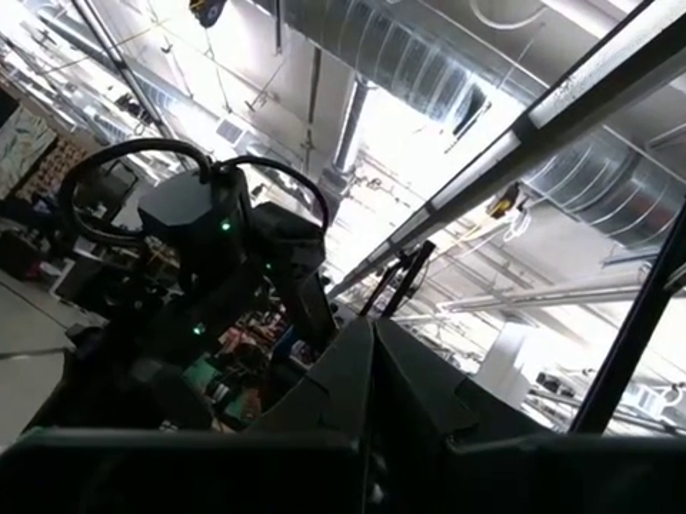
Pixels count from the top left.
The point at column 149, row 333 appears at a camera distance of 0.330 metres.
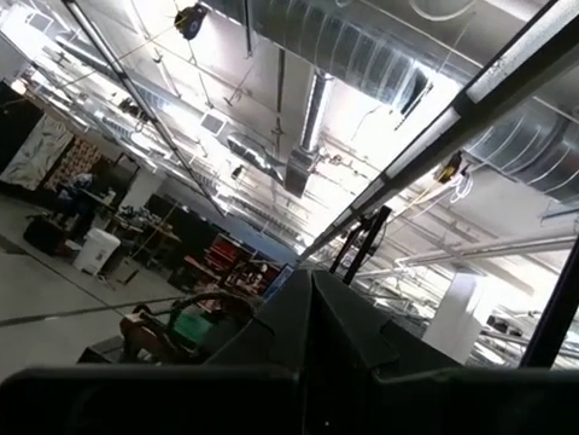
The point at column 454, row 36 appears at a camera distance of 1.983 metres.
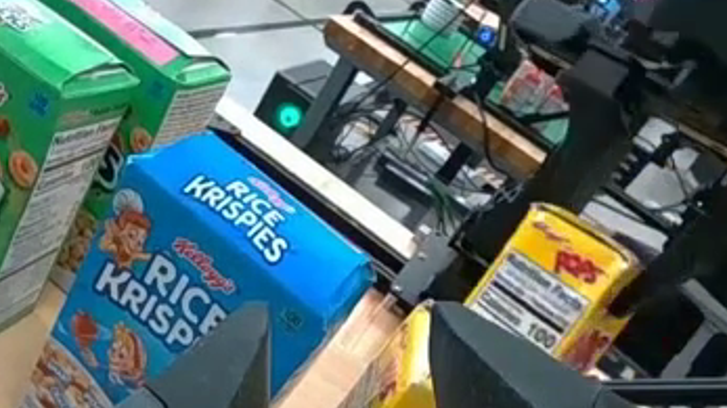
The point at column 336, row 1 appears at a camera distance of 5.026 metres.
